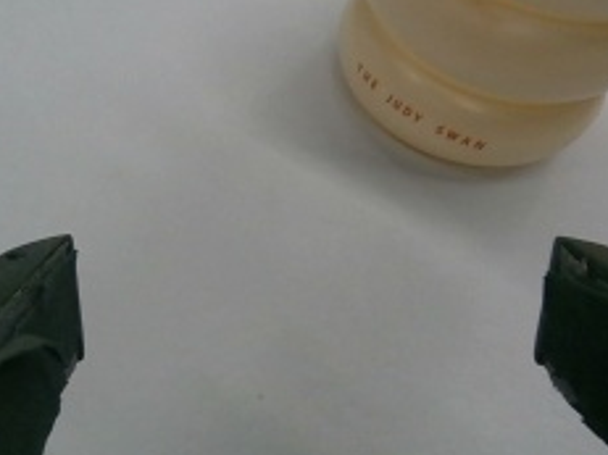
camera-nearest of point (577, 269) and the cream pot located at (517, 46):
point (577, 269)
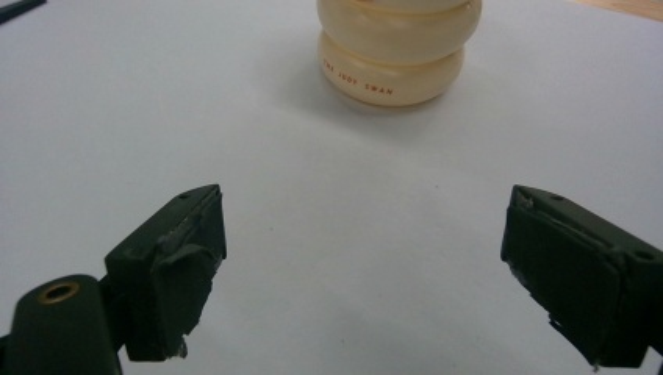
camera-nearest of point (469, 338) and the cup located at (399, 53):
point (469, 338)
